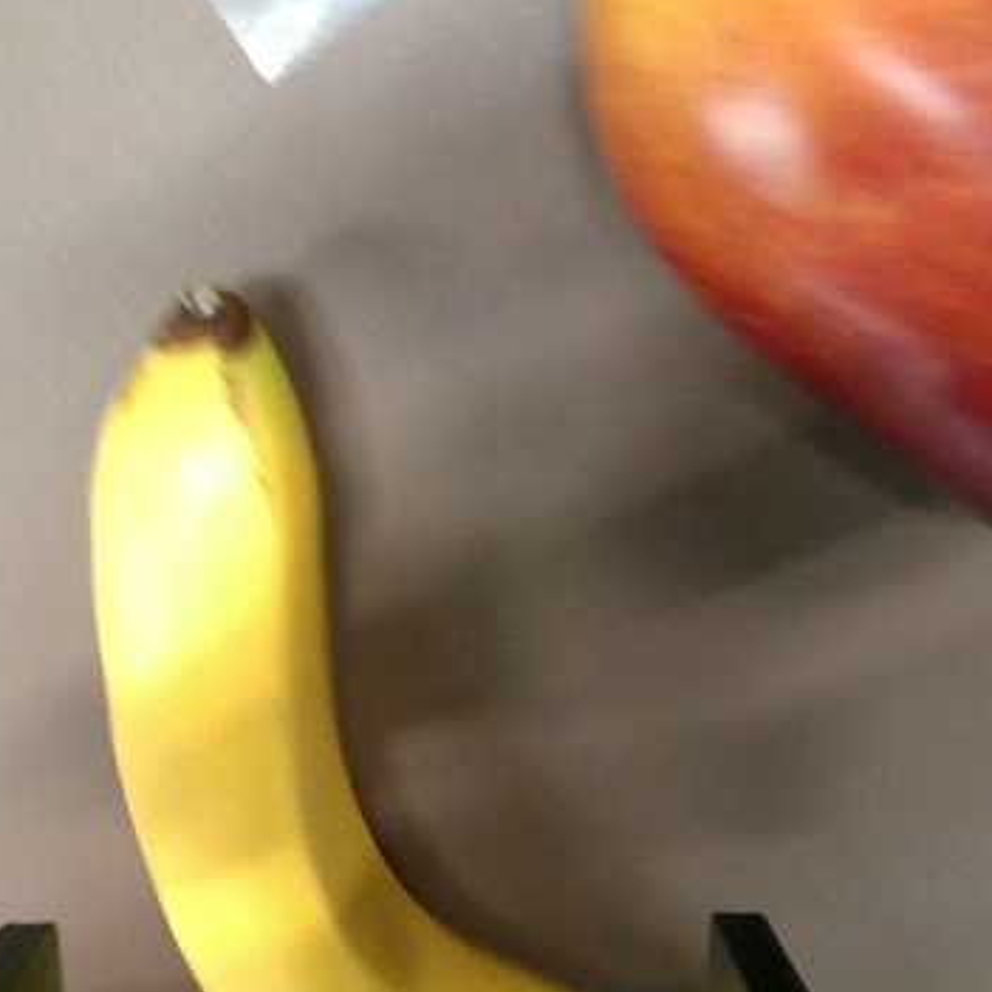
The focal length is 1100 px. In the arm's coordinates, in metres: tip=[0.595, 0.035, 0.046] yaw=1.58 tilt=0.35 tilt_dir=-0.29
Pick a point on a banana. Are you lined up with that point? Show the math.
Banana: pixel (252, 772)
Spot straight below the gripper: (436, 736)
Gap right in the picture ≈ -0.025 m
Gap up in the picture ≈ 0.015 m (as if seen from straight overhead; perspective puts the point's pixel below the landing spot)
Picture right, in the arm's axes = (cos(yaw), sin(yaw)) = (cos(1.58), sin(1.58)) = (-0.009, 1.000)
Picture up, in the arm's axes = (-sin(yaw), cos(yaw)) = (-1.000, -0.009)
Move = gap right * picture right + gap up * picture up = -0.025 * (-0.009, 1.000) + 0.015 * (-1.000, -0.009) = (-0.015, -0.025) m
Goal = tip + move = (0.595, 0.035) + (-0.015, -0.025) = (0.580, 0.010) m
Distance to move = sqrt((-0.015)^2 + (-0.025)^2) = 0.029 m
Lined up (within 0.02 m)? 0.029 >= 0.02, so no
